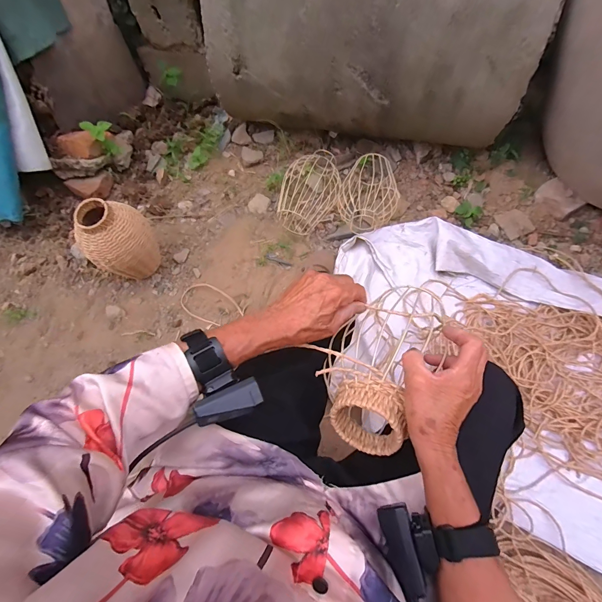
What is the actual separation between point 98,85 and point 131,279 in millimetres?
717

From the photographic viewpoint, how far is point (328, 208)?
108.3 centimetres

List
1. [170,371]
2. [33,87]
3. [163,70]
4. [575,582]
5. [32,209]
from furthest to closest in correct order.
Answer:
1. [163,70]
2. [32,209]
3. [33,87]
4. [575,582]
5. [170,371]

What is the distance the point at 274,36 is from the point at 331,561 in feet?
3.534

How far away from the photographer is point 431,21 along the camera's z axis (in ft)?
2.606

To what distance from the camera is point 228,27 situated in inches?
35.07

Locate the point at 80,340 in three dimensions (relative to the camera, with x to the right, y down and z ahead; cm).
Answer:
(-66.6, 11.9, 100.4)

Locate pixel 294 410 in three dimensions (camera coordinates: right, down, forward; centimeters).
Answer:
(-1.0, 15.7, 47.5)

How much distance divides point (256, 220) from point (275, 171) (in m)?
0.211

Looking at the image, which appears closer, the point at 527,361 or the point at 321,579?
the point at 321,579

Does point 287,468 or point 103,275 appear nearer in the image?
point 287,468

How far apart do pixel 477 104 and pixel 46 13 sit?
4.023 feet

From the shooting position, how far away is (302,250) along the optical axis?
41.02 inches

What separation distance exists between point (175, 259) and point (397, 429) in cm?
87.6

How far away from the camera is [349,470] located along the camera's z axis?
1.488ft

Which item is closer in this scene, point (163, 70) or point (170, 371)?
point (170, 371)

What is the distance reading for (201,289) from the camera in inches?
39.80

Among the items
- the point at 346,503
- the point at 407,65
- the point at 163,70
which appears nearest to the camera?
the point at 346,503

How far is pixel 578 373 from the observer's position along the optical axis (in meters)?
0.870

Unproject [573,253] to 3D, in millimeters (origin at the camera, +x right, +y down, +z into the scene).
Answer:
(837, -147, 1023)

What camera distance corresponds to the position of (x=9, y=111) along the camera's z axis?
0.939 metres

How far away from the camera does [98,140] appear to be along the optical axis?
1.069 meters

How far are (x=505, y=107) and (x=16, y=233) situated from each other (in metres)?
1.544
